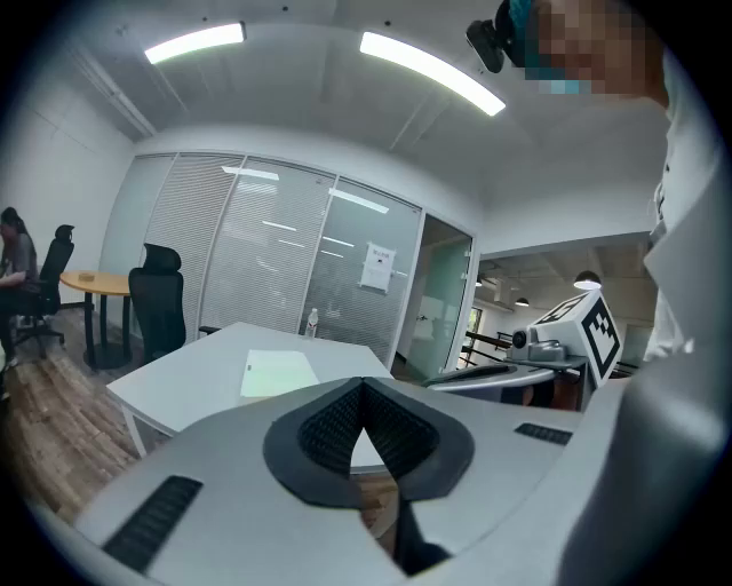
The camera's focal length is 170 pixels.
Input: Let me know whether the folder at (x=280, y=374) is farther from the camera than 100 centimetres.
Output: No.
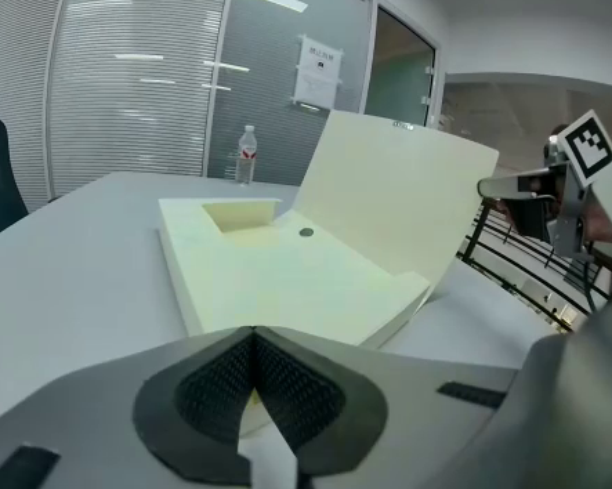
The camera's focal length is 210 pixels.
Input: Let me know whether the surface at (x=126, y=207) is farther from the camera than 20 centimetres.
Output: Yes.
